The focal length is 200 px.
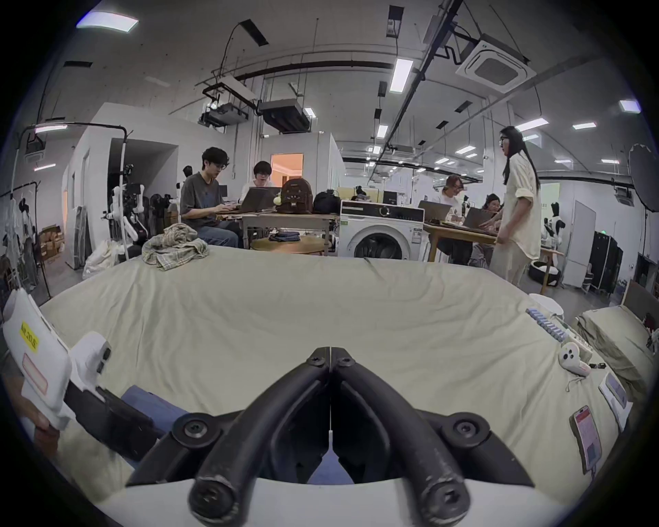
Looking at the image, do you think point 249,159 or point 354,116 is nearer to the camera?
point 249,159

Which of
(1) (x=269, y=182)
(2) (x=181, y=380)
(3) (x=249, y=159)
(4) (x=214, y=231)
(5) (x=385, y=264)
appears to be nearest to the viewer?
(2) (x=181, y=380)

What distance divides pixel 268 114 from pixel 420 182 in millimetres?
5945

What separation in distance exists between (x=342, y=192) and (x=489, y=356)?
685.1 centimetres

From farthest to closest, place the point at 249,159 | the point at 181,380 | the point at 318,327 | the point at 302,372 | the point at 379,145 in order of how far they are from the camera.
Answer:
the point at 379,145 → the point at 249,159 → the point at 318,327 → the point at 181,380 → the point at 302,372

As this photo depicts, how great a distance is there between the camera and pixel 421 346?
0.344 meters

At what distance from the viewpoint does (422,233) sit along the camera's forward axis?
1.268 m

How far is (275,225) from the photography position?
1514 mm

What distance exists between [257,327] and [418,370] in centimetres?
32.7

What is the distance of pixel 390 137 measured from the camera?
610.0 cm

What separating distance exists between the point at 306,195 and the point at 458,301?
3.803ft

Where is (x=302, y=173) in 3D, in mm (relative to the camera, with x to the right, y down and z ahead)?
(-845, -2888, 5767)

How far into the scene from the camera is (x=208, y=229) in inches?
54.68

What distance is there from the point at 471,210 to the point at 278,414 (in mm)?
1929

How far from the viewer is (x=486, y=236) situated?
1132 millimetres

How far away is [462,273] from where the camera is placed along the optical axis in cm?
77.4

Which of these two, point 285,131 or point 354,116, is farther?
point 354,116

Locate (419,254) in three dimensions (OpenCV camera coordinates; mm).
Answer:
(644, -66, 1305)

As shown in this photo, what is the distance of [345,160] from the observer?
6980 millimetres

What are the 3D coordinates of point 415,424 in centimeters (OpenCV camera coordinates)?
(2.8, 5.3, 4.6)

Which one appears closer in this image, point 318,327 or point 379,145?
point 318,327

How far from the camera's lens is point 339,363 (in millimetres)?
86

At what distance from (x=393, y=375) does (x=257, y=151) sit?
269.86 inches
